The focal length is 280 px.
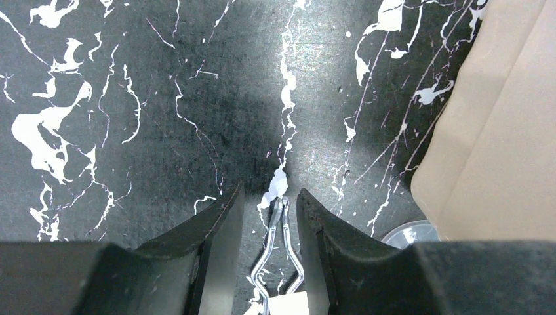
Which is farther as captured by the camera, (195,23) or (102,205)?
(102,205)

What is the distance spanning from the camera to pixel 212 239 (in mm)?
81

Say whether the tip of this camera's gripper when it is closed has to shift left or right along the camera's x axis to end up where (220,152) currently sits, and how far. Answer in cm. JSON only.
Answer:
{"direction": "left", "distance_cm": 2.6}

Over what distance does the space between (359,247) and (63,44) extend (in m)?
0.154

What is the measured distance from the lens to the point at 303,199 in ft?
0.412

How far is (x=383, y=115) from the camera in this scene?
0.512 feet

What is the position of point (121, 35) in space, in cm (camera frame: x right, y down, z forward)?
(-7.1, -5.8, 13.2)

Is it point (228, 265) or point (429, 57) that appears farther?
point (429, 57)

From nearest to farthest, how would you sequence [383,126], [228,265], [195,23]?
[228,265], [195,23], [383,126]

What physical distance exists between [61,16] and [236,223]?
12.2 cm

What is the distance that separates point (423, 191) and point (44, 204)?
21.1 cm

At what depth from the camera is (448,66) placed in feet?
0.491

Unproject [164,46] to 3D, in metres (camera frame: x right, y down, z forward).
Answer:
(-0.052, -0.054, 0.135)

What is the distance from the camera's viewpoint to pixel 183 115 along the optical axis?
0.147 m

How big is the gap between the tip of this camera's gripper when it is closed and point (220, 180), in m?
0.031

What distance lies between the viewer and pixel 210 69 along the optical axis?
0.140 m

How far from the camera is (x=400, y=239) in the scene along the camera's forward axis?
0.609ft

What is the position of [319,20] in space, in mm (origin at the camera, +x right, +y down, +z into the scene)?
(23, -68, 137)

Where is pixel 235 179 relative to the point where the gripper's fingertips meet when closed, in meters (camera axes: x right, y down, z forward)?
(-0.019, -0.007, 0.013)

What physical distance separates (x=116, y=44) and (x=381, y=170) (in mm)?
155

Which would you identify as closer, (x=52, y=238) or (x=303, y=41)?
(x=303, y=41)

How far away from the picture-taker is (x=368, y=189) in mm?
172

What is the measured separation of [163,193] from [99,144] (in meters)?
0.042

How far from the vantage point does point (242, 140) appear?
0.154 metres

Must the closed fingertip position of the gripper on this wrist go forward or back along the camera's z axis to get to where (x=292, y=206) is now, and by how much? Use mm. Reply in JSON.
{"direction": "forward", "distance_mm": 22}

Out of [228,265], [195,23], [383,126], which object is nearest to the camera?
[228,265]

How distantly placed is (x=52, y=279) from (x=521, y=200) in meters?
0.129
